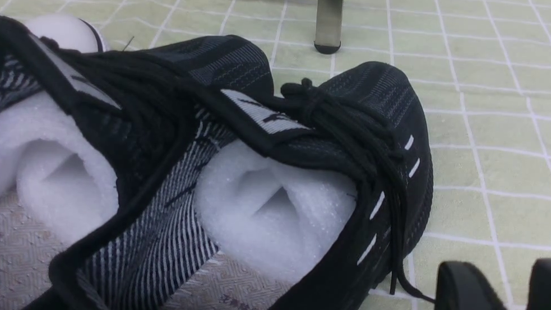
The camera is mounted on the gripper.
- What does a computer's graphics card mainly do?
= It does the calculations needed to draw images and video on the screen.
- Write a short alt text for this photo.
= A pair of dark lace-up shoes with white stuffing inside, seen close up on a pale green surface with white lines.
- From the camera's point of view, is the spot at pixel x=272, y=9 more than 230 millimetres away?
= yes
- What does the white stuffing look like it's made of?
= It looks like soft white packing foam that has been rolled up.
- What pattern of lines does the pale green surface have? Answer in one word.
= Grid
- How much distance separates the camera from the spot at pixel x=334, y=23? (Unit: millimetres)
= 421
